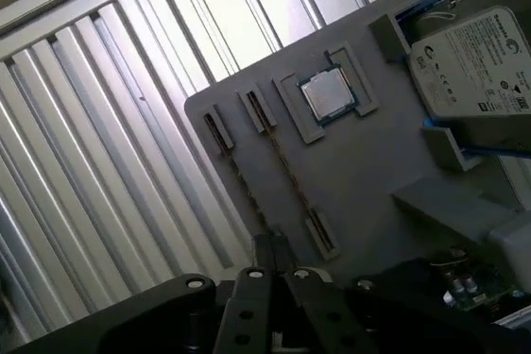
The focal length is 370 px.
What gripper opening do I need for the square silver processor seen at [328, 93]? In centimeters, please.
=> 3.3 cm
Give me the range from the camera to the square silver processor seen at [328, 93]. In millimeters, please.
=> 285 mm
